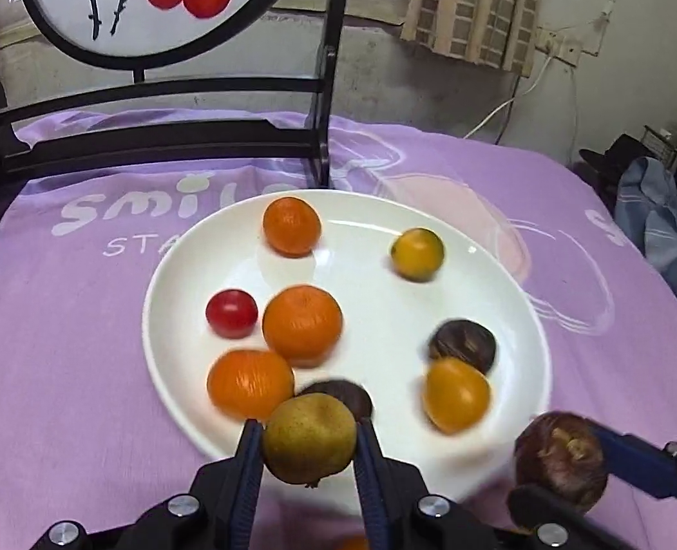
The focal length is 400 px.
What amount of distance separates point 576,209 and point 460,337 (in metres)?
0.35

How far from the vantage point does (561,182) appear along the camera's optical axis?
1.666 feet

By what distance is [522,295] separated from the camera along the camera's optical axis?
0.892ft

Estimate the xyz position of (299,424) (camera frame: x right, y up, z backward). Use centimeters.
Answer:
(-1.1, -4.1, -10.4)

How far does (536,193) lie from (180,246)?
16.69 inches

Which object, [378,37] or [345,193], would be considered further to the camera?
[378,37]

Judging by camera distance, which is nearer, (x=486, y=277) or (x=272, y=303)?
(x=272, y=303)

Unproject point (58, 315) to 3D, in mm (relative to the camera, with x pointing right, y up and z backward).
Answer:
(-192, -22, -223)

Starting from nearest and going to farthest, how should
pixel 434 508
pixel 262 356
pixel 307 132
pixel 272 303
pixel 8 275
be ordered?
1. pixel 434 508
2. pixel 262 356
3. pixel 272 303
4. pixel 8 275
5. pixel 307 132

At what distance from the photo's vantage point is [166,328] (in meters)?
0.21

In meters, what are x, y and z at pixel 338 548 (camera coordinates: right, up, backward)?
(0.002, -0.128, -0.155)

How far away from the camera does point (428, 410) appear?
0.660ft

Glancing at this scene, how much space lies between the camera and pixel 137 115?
17.27 inches

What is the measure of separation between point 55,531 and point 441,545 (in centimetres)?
7.9

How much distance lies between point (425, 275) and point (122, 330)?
21.7cm

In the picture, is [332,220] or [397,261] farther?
[332,220]

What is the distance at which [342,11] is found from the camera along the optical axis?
0.29m

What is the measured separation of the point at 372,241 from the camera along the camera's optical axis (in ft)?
1.05

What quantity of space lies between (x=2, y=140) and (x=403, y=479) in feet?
1.50

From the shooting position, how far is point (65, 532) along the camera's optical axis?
2.08 inches

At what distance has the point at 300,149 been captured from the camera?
0.38m

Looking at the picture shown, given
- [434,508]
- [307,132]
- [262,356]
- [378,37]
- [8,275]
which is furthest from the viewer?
[378,37]

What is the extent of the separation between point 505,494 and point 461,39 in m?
0.81
